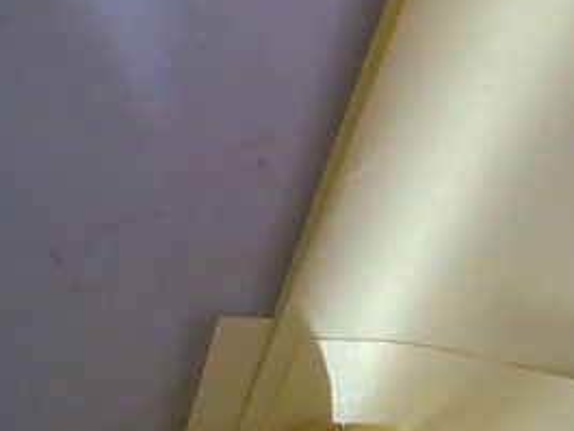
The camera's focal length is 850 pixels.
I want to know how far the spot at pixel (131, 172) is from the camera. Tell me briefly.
7.8 cm or so.

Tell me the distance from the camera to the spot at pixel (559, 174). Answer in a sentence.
It's 10.0 cm away.

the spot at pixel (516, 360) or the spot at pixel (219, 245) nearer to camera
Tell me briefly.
Looks like the spot at pixel (219, 245).

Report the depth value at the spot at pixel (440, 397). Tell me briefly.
Maybe 9.9 cm.

